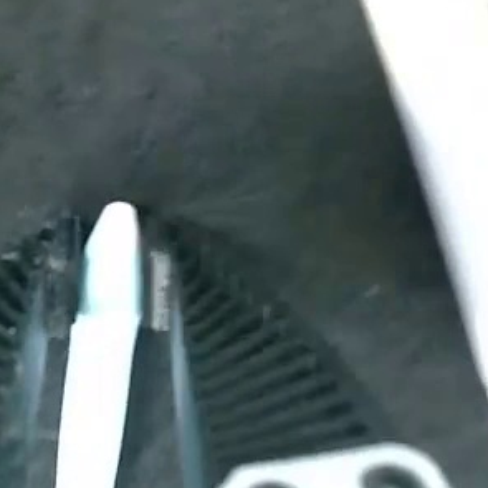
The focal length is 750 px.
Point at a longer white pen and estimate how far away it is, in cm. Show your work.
Position in the image: (103, 333)
Edges: (67, 372), (129, 382)
Size in pixels = sqrt((129 - 67)**2 + (382 - 372)**2) = 63 px
Actual size ~ 1.1 cm
Distance = focal length * actual size / size in pixels = 750 * 1.1 / 63 = 13.1 cm
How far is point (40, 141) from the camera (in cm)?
11.6
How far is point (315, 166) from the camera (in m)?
0.11
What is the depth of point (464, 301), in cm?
12.4
